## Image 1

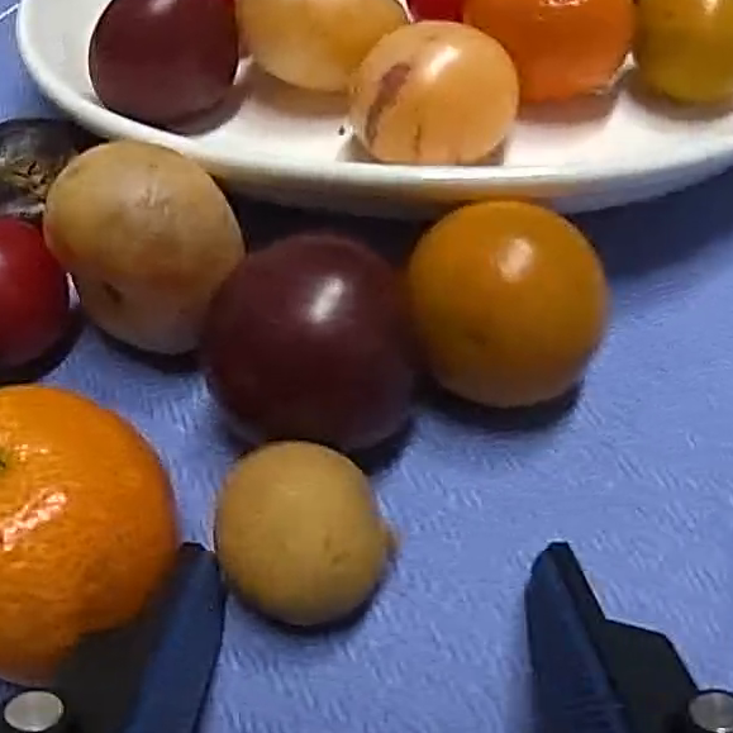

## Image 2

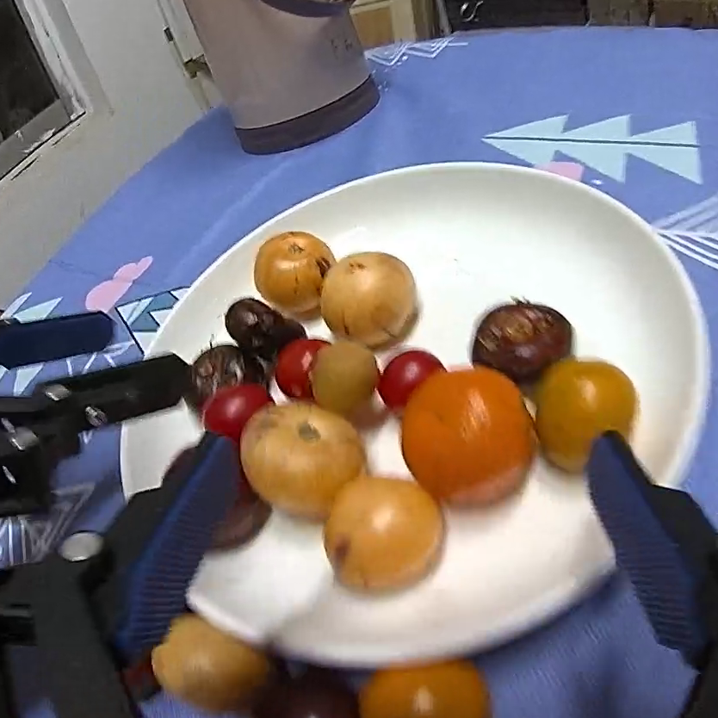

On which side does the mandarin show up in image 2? right
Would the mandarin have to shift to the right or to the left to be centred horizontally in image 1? right
